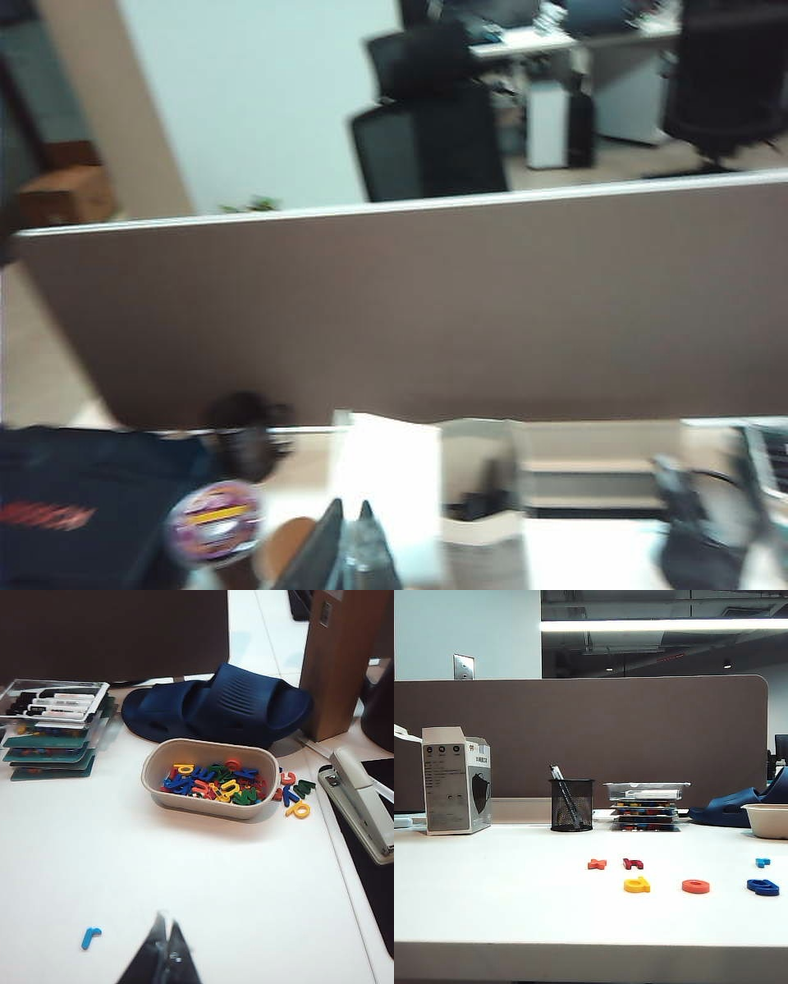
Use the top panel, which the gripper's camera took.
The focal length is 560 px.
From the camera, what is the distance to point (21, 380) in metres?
2.425

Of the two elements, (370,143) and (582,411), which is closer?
(582,411)

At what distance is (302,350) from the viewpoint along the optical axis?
0.726 metres

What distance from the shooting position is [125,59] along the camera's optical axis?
1905 mm

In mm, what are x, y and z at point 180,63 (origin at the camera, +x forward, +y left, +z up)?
(1894, 755, 788)

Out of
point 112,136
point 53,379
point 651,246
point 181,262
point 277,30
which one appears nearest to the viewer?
point 651,246

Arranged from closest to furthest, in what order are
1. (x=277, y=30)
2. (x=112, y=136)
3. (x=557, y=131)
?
(x=277, y=30), (x=112, y=136), (x=557, y=131)

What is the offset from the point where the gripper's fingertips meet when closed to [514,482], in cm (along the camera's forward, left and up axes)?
(44.9, -11.6, -14.3)

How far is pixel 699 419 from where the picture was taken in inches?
28.70

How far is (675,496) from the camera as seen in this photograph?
0.553m

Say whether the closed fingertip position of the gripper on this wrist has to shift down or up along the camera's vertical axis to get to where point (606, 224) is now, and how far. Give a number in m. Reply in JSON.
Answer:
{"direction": "up", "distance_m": 0.115}

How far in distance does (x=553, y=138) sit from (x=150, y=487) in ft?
9.665

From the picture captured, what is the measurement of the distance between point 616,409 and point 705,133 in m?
1.573

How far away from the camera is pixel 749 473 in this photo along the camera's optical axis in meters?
0.639

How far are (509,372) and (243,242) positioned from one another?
0.364 m

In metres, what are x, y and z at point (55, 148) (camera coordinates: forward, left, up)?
(3.794, 2.354, 0.998)

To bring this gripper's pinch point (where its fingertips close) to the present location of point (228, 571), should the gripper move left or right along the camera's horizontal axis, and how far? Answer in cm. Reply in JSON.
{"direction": "left", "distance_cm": 16.5}

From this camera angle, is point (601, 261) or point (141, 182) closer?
point (601, 261)

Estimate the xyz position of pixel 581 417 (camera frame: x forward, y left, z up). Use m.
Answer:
(0.743, -0.235, -0.160)

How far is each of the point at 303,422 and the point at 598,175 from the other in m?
2.655

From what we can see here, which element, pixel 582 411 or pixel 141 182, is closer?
pixel 582 411

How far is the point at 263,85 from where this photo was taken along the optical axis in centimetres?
191.6

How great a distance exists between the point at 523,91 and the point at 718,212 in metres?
2.874

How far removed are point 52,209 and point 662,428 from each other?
12.643 ft

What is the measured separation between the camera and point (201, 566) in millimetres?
543

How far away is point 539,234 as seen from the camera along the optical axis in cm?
60.6

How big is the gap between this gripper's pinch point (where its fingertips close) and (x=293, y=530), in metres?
0.544
